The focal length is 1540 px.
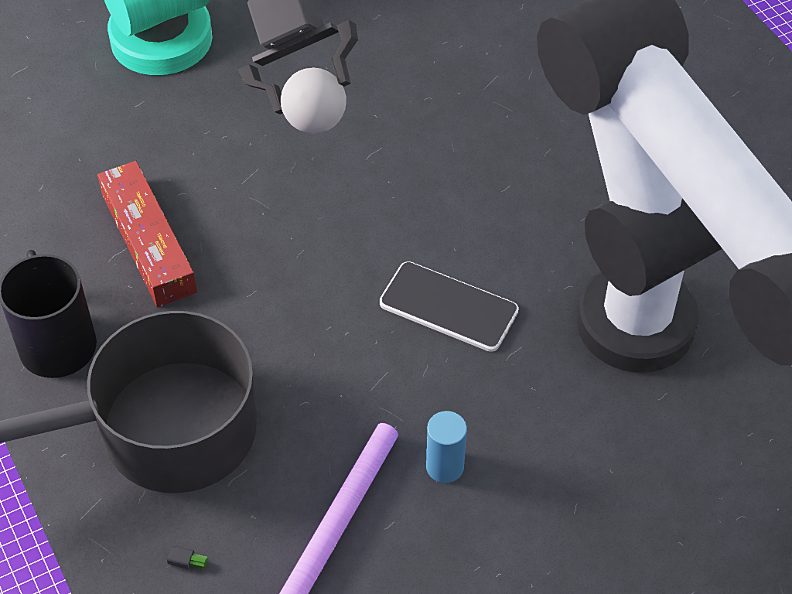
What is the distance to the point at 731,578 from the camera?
155.5 centimetres

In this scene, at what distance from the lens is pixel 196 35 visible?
6.462 ft

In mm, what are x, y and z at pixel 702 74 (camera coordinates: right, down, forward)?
(394, -286, 1977)

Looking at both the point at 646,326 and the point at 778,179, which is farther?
the point at 778,179

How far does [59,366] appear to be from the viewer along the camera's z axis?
1.683 metres

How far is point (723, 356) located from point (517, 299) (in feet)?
0.784

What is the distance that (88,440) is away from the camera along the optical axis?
165.1 centimetres

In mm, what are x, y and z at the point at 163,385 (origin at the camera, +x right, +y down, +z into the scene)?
(-255, 97, 1688)

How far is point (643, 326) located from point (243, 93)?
61.5cm

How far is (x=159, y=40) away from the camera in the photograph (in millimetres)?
1960

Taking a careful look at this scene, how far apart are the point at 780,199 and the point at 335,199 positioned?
1.981 feet

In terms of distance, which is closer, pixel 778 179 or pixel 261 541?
pixel 261 541

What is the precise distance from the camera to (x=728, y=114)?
6.349 feet

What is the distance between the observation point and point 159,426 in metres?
1.656

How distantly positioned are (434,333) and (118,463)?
380 millimetres

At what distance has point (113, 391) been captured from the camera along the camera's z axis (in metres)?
1.665

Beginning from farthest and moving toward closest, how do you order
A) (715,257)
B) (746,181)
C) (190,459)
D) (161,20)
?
(161,20)
(715,257)
(190,459)
(746,181)
